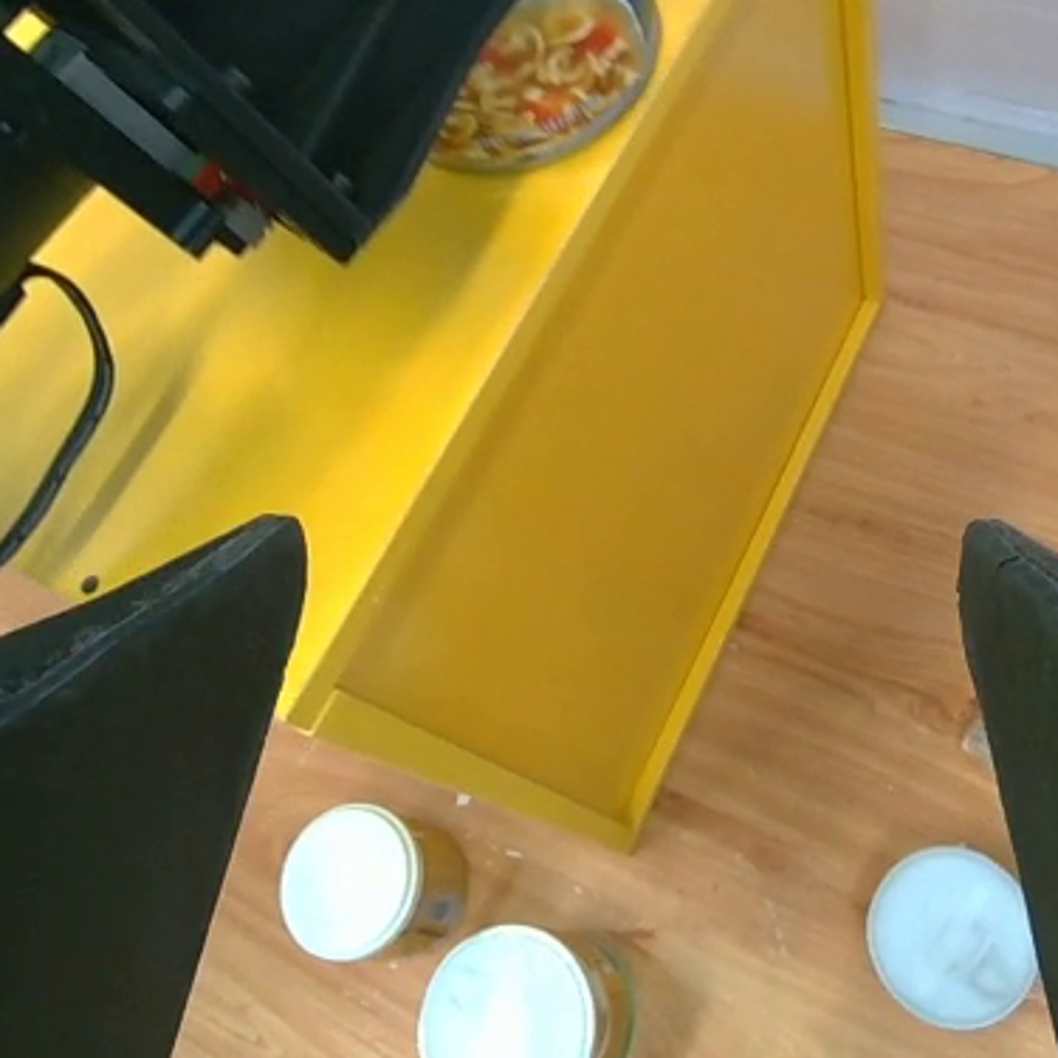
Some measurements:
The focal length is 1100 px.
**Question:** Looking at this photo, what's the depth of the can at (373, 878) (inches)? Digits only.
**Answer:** 19.5

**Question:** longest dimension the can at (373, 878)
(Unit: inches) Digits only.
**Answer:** 3.5

